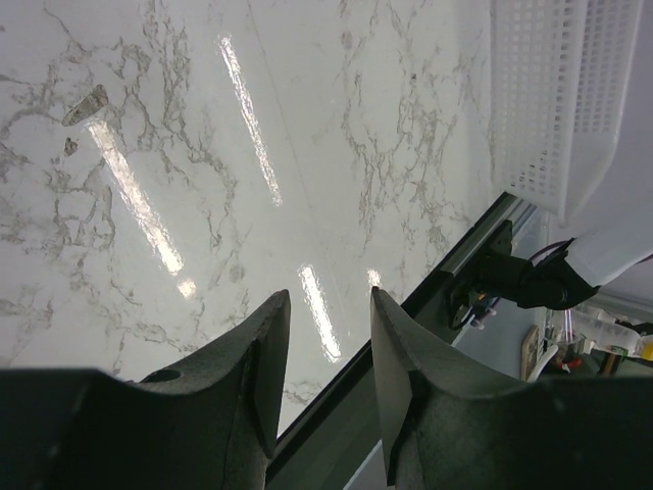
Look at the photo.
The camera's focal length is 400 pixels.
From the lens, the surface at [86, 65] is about 189 mm away.
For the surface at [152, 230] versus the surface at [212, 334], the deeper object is the surface at [212, 334].
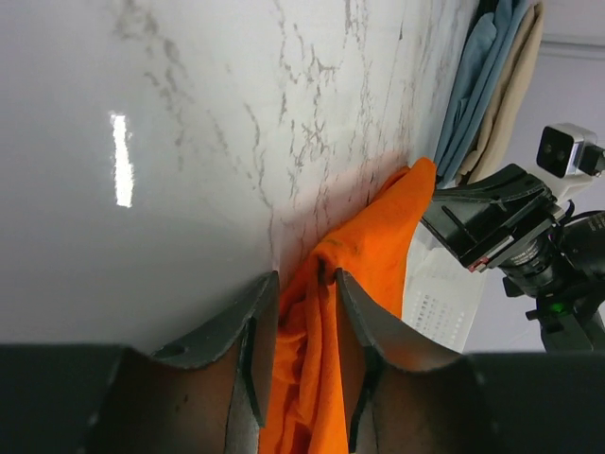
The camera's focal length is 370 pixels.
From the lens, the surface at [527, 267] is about 364 mm away.
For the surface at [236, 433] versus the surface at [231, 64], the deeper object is the surface at [231, 64].
